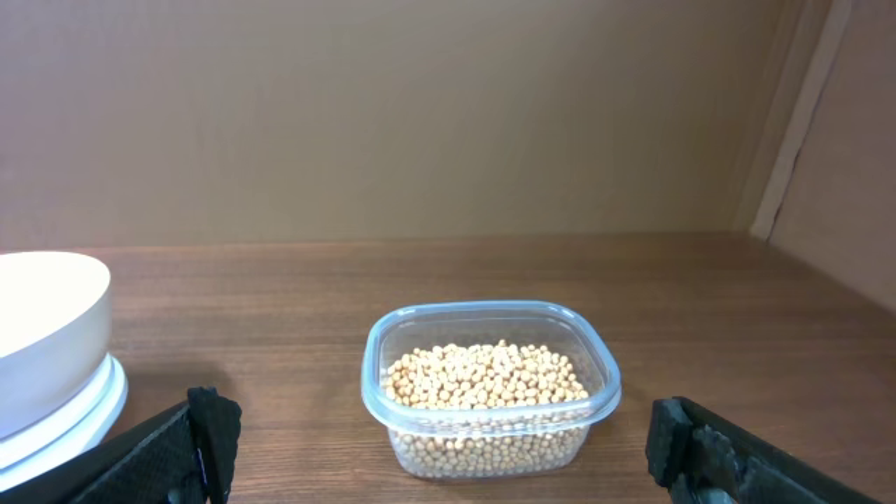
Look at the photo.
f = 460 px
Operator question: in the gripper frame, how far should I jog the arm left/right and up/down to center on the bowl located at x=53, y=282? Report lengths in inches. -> Shift 12.1 in left and 3.8 in down.
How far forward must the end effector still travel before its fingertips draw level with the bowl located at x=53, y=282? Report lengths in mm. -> 236 mm from the fingertips.
